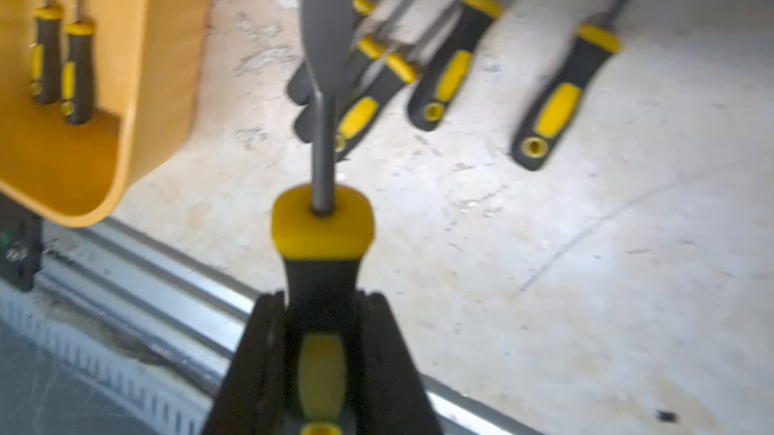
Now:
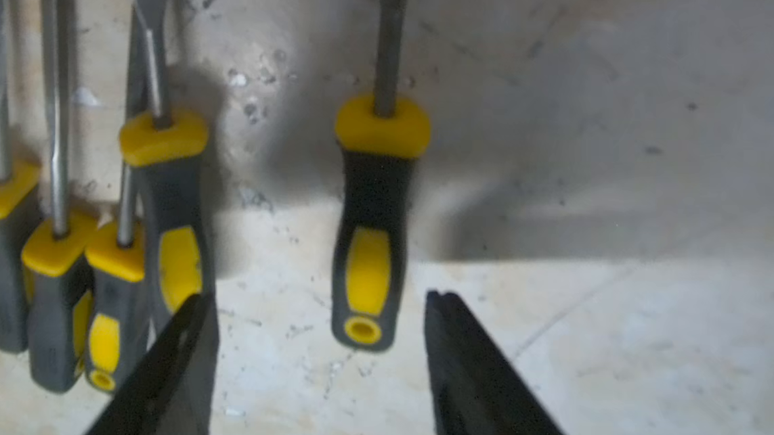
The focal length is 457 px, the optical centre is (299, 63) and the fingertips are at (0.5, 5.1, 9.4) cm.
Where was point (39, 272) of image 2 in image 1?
[361, 53]
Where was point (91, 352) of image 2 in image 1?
[341, 122]
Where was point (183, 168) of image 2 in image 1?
[487, 22]
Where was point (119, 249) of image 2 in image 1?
[405, 63]
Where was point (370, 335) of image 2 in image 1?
[537, 152]
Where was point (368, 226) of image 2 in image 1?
[571, 82]
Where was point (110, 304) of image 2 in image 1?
[381, 92]
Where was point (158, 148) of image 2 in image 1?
[486, 5]
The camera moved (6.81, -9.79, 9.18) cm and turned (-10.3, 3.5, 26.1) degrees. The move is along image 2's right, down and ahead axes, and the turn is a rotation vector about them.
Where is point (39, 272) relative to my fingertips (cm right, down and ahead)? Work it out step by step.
Match in image 1: (361, 53)
Lens distortion: small
With the camera's turn undone = (361, 53) rotated by (10.3, -3.5, -26.1) degrees = (305, -48)
Shift in y = -48 − 272 = -320 px
Pixels from centre = -48 − 63 = -111 px
Depth = (focal length × move down − pixels from centre × move ahead) / shift = (457 × (-9.79) − (-111) × 9.18) / (-320) = (-4474.03 − (-1018.98)) / (-320) = -3455.05 / (-320) = 10.8 cm
Right of the camera ≈ -6.2 cm
Down from the camera ≈ 4.6 cm
Offset = (right, down, depth) − fingertips = (-6.2, 4.6, 10.8) − (0.5, 5.1, 9.4) = (-6.7, -0.5, 1.4) cm
Would the fingertips close on that exact spot? no
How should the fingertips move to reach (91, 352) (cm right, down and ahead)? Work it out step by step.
Match in image 1: (341, 122)
Lens distortion: small
With the camera's turn undone = (341, 122) rotated by (10.3, -3.5, -26.1) degrees = (317, 24)
Shift in y = 24 − 352 = -328 px
Pixels from centre = 24 − 63 = -39 px
Depth = (focal length × move down − pixels from centre × move ahead) / shift = (457 × (-9.79) − (-39) × 9.18) / (-328) = (-4474.03 − (-358.02)) / (-328) = -4116.01 / (-328) = 12.5 cm
Right of the camera ≈ -5.7 cm
Down from the camera ≈ 7.4 cm
Offset = (right, down, depth) − fingertips = (-5.7, 7.4, 12.5) − (0.5, 5.1, 9.4) = (-6.2, 2.3, 3.1) cm
Would the fingertips close on that exact spot? no
